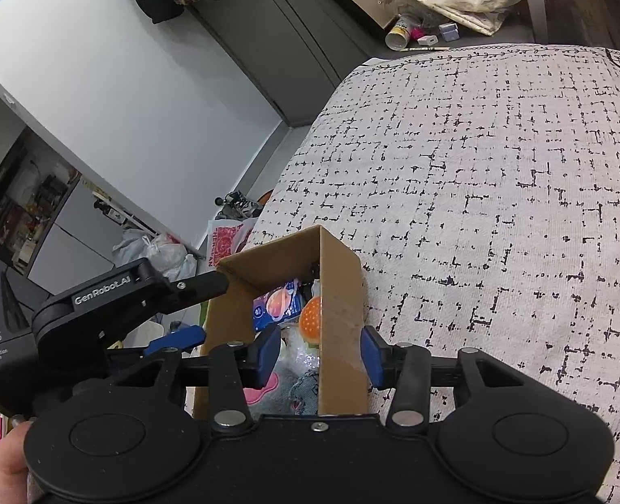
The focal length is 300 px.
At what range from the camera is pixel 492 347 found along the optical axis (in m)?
0.218

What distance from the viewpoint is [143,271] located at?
147mm

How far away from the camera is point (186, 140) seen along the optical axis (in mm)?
1283

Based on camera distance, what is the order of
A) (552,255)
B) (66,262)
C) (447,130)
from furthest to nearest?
(66,262) → (447,130) → (552,255)

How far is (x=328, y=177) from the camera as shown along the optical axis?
480 millimetres

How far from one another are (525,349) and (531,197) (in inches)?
6.43

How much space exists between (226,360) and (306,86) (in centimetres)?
157.3

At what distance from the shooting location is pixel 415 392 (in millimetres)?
65

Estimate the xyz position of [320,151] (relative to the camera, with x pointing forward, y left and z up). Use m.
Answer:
(0.515, -0.018, 0.177)

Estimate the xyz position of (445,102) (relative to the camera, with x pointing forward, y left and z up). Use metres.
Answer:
(0.414, -0.217, 0.244)

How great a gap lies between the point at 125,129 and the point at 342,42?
996 mm

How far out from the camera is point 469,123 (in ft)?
1.191

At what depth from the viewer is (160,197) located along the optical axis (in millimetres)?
1241

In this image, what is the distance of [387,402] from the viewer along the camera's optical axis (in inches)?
10.22

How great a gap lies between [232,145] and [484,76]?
131.3 centimetres

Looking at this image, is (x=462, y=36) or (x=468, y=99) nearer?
(x=468, y=99)

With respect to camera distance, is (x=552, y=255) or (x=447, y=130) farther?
(x=447, y=130)

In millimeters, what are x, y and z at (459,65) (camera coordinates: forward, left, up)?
(441, -278, 354)

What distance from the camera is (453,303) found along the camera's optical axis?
0.269m

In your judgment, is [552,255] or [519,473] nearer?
[519,473]

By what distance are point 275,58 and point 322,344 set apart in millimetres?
1487

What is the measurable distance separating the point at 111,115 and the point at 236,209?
735mm

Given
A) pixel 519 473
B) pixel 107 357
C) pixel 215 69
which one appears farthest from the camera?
pixel 215 69
